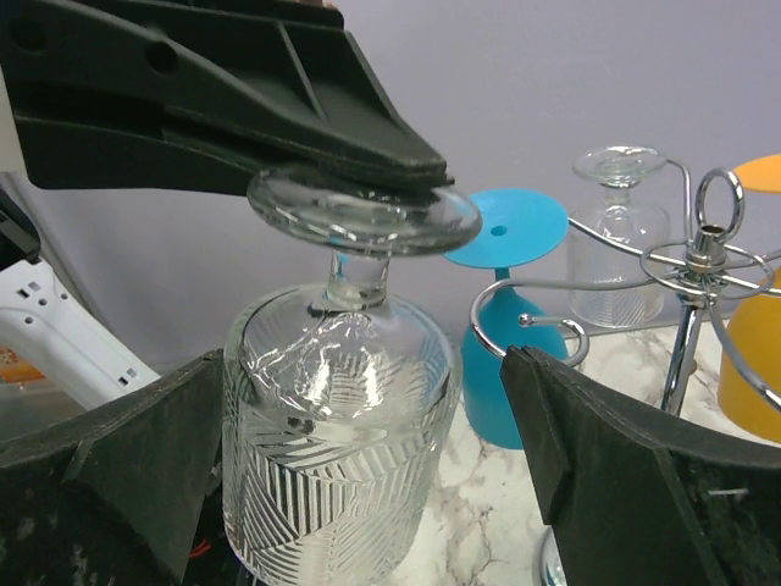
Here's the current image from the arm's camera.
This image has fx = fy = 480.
Does the yellow cup at pixel 754,324 lie left or right of the jaws?
Answer:
right
How far past the fingertips, in the pointing direction, is the yellow cup at pixel 754,324? [metres]
Answer:
0.095 meters
